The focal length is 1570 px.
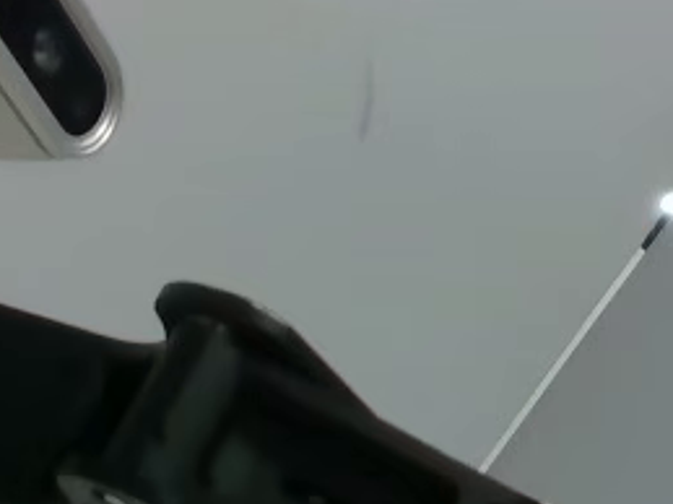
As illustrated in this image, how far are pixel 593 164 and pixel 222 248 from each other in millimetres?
185

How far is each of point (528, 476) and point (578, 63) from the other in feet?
0.653

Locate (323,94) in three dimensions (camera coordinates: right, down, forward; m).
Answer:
(-0.006, -0.072, 0.727)

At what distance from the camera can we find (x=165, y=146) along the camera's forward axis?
0.711m

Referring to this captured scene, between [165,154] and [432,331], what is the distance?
0.499 ft

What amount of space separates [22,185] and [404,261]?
6.98 inches

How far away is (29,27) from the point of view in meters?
0.306

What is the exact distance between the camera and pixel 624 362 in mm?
729

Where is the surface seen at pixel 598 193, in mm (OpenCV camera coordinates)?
(128, -29, 764)

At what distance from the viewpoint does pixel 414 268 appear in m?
0.748

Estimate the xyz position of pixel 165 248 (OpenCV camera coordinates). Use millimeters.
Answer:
(-77, -1, 716)

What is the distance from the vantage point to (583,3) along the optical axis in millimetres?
751

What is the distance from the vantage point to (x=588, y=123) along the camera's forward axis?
0.758m

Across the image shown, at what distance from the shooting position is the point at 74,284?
2.321 ft

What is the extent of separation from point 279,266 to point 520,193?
123mm

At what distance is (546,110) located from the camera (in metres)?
0.753

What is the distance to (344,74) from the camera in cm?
72.9

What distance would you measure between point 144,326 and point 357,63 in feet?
0.506
